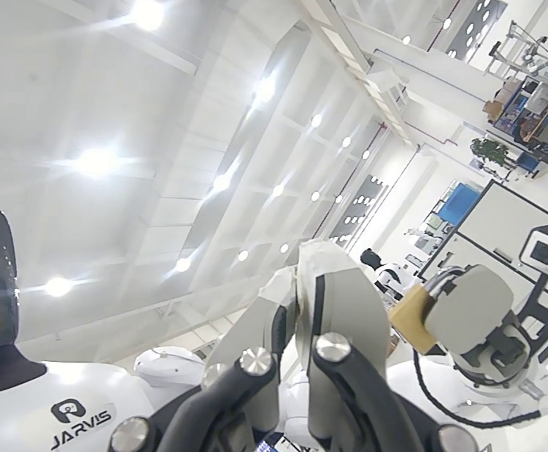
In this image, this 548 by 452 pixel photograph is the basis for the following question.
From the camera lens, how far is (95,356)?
16.853 feet

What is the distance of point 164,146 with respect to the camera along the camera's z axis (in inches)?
155.64

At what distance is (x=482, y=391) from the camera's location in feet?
1.059

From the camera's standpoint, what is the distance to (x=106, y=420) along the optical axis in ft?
1.271

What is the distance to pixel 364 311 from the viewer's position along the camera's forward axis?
103 millimetres

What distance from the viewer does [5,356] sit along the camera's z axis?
39.3cm

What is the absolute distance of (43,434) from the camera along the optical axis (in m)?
0.327

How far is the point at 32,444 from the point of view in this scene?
1.031 feet

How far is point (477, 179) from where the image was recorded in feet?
19.529
